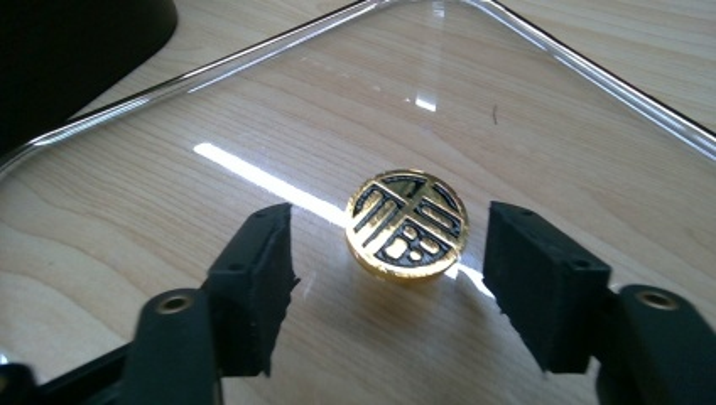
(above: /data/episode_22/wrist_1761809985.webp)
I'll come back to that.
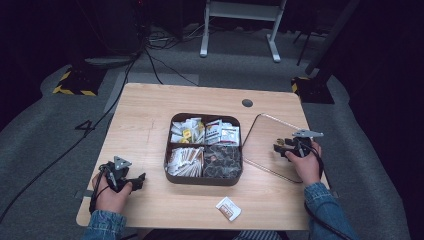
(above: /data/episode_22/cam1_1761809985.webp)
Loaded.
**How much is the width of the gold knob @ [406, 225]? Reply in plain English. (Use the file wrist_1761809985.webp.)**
roughly 0.028 m

